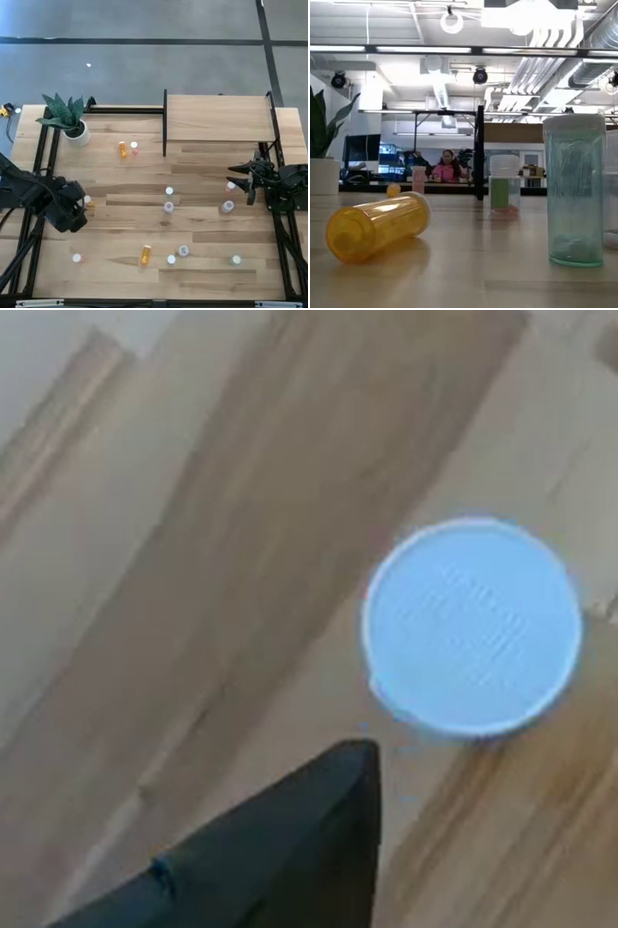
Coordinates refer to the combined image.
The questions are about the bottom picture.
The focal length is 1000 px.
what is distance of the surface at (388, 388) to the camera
0.186 m

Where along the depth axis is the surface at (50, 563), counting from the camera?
0.193 m

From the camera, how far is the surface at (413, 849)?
0.178 m

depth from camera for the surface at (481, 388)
0.184 m

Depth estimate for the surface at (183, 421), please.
0.192 m

